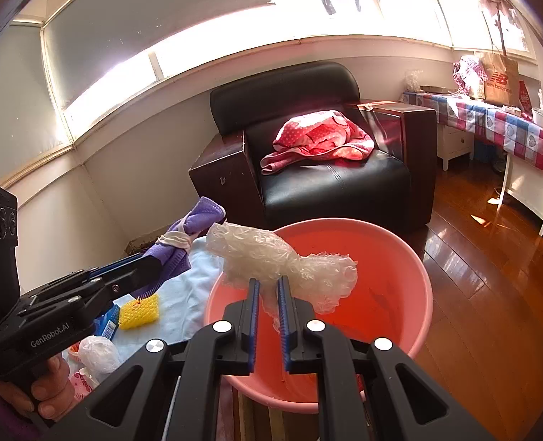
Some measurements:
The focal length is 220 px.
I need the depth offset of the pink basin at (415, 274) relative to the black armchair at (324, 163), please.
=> -628 millimetres
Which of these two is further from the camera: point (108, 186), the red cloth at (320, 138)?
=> point (108, 186)
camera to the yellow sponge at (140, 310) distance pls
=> 256 millimetres
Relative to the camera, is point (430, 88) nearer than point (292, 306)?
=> no
